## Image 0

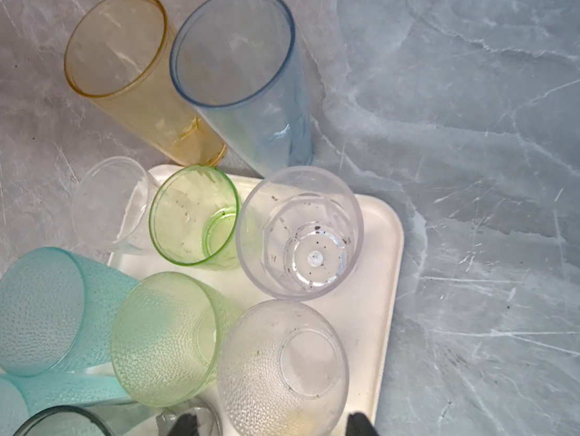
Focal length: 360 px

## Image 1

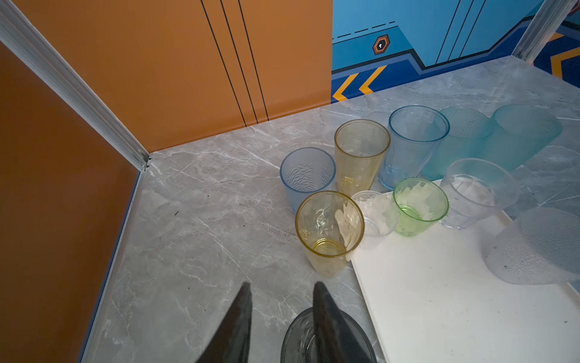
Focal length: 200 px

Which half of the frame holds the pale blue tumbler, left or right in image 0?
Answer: Left.
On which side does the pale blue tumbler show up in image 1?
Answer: Right.
